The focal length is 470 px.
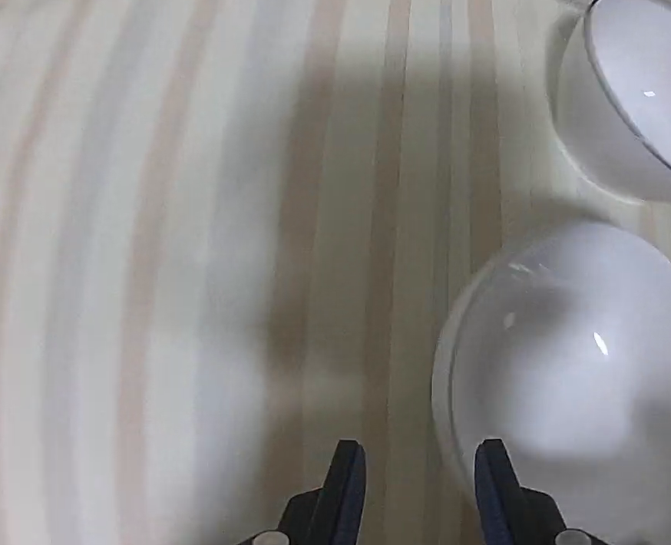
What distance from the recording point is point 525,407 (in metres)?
0.175

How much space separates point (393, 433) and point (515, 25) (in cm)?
20.4

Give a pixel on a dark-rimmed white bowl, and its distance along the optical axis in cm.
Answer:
[666, 94], 20.8 cm

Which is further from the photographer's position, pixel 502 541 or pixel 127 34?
pixel 127 34

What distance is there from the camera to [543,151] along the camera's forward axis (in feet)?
0.638

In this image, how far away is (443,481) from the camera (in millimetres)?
174

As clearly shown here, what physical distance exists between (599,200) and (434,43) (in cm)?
10.7

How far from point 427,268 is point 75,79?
18.8 centimetres

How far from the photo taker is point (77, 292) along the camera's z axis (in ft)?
0.577

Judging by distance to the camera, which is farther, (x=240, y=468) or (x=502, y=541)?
(x=240, y=468)

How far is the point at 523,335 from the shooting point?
0.178 m

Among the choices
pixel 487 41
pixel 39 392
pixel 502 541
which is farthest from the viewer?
pixel 487 41

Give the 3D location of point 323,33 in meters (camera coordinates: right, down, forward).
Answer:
(-0.009, -0.110, 0.198)

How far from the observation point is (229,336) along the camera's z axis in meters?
0.177

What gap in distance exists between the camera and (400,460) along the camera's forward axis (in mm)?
174

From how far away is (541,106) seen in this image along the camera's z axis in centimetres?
19.8

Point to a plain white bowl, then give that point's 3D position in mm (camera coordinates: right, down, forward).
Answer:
(574, 362), at (101, 37, 180)

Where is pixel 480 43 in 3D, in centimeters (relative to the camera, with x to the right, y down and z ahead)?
(6.5, -11.3, 20.2)

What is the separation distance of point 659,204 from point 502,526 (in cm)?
20.0
